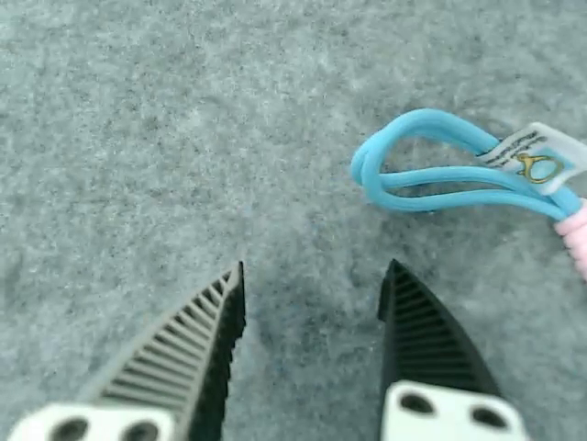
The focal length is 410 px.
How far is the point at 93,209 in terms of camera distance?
0.512 feet

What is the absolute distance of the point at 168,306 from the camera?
0.479 ft

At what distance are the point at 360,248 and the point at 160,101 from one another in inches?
3.96

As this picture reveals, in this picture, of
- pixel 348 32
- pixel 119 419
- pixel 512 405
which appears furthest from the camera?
pixel 348 32

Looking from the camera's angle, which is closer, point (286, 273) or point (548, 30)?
point (286, 273)

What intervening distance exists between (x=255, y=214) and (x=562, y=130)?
0.128m

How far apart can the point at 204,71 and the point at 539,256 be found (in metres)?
0.150

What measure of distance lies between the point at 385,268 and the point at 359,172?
3.6 centimetres

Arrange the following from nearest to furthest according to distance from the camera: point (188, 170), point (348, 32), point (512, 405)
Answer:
point (512, 405)
point (188, 170)
point (348, 32)

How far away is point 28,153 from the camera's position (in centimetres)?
16.1

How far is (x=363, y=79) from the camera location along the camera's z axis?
0.572ft

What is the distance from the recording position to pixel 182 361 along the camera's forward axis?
9.1 cm

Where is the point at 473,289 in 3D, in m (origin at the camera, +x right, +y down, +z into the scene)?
(0.064, 0.024, 0.147)

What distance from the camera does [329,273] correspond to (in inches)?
5.87

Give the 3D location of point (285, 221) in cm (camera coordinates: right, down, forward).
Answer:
(-0.2, 0.0, 15.5)

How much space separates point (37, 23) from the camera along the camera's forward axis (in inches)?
7.10

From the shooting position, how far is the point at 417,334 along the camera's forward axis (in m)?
0.099

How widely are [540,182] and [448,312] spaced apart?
0.076 meters

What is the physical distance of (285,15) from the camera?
0.185 meters

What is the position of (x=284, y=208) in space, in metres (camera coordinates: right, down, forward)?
(-0.003, -0.005, 0.157)

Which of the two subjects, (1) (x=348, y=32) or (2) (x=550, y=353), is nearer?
(2) (x=550, y=353)

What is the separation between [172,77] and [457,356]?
149 mm
